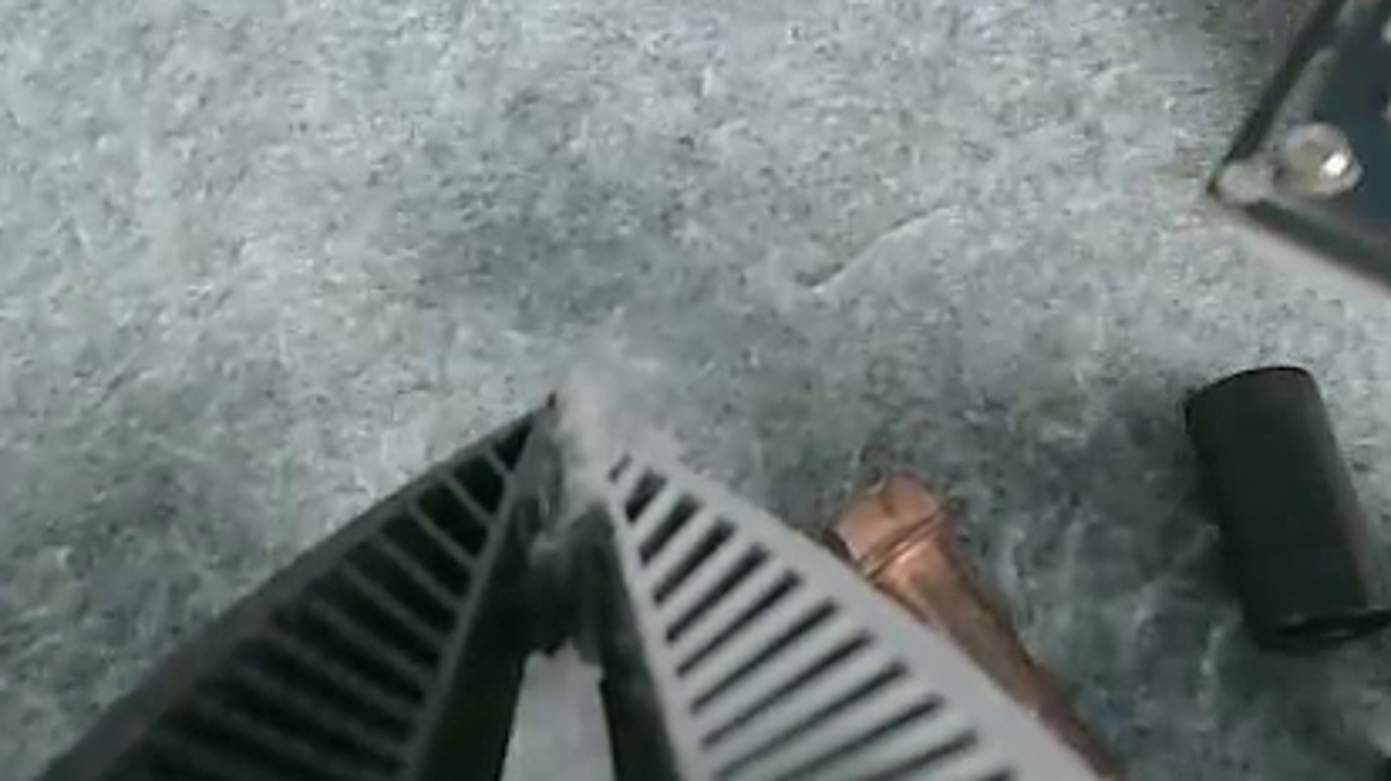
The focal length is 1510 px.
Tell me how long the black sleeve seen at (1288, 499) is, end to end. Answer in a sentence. Judging from the image, the black sleeve seen at (1288, 499) is about 3.6cm long.
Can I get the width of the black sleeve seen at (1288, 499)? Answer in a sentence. The black sleeve seen at (1288, 499) is roughly 1.8cm across.
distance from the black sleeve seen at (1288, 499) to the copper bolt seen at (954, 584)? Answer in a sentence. The distance from the black sleeve seen at (1288, 499) to the copper bolt seen at (954, 584) is 4.5cm.
